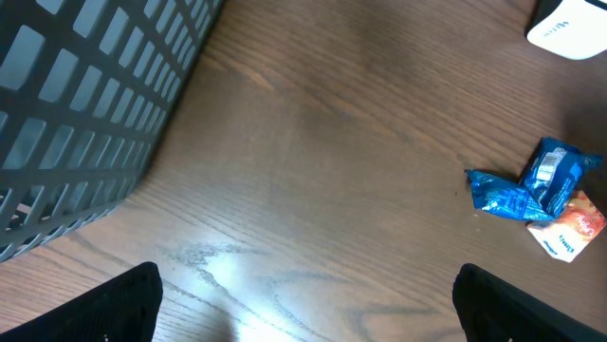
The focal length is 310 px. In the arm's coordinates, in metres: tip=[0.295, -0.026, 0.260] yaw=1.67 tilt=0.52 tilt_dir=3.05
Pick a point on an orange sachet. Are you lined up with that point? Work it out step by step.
Orange sachet: at (569, 228)
Spot straight below the gripper: (279, 211)
Error right in the picture ≈ 0.343 m
Error up in the picture ≈ -0.017 m
Picture right, in the arm's axes = (cos(yaw), sin(yaw)) = (cos(1.67), sin(1.67)) = (-0.099, 0.995)
Picture up, in the arm's axes = (-sin(yaw), cos(yaw)) = (-0.995, -0.099)
Move = error right × picture right + error up × picture up = 0.343 × (-0.099, 0.995) + (-0.017) × (-0.995, -0.099) = (-0.017, 0.343) m
New position = tip + move = (0.295, -0.026) + (-0.017, 0.343) = (0.278, 0.317) m
Length of the move = √((-0.017)² + 0.343²) = 0.343 m
Lined up (within 0.02 m)? 0.343 ≥ 0.02, so no
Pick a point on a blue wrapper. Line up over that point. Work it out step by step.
Blue wrapper: at (531, 185)
Spot straight below the gripper: (279, 211)
Error right in the picture ≈ 0.302 m
Error up in the picture ≈ 0.033 m
Picture right, in the arm's axes = (cos(yaw), sin(yaw)) = (cos(1.67), sin(1.67)) = (-0.099, 0.995)
Picture up, in the arm's axes = (-sin(yaw), cos(yaw)) = (-0.995, -0.099)
Move = error right × picture right + error up × picture up = 0.302 × (-0.099, 0.995) + 0.033 × (-0.995, -0.099) = (-0.063, 0.297) m
New position = tip + move = (0.295, -0.026) + (-0.063, 0.297) = (0.232, 0.271) m
Length of the move = √((-0.063)² + 0.297²) = 0.304 m
Lined up before the move (within 0.02 m)? 0.304 ≥ 0.02, so no
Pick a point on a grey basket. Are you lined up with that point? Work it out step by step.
Grey basket: at (86, 105)
Spot straight below the gripper: (279, 211)
Error right in the picture ≈ -0.123 m
Error up in the picture ≈ 0.078 m
Picture right, in the arm's axes = (cos(yaw), sin(yaw)) = (cos(1.67), sin(1.67)) = (-0.099, 0.995)
Picture up, in the arm's axes = (-sin(yaw), cos(yaw)) = (-0.995, -0.099)
Move = error right × picture right + error up × picture up = -0.123 × (-0.099, 0.995) + 0.078 × (-0.995, -0.099) = (-0.065, -0.130) m
New position = tip + move = (0.295, -0.026) + (-0.065, -0.130) = (0.230, -0.156) m
Length of the move = √((-0.065)² + (-0.130)²) = 0.145 m
Lined up (within 0.02 m)? 0.145 ≥ 0.02, so no
